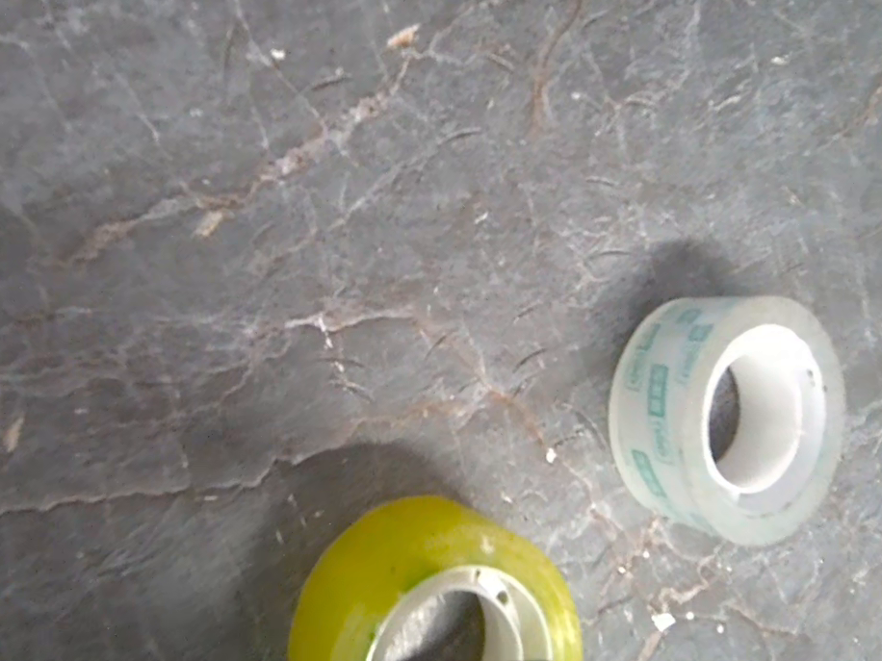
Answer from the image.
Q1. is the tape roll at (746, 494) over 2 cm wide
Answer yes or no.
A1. Yes

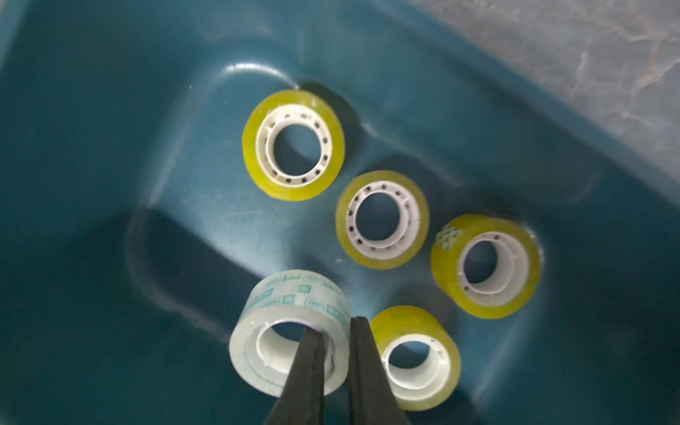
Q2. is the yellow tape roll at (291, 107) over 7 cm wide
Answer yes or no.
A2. No

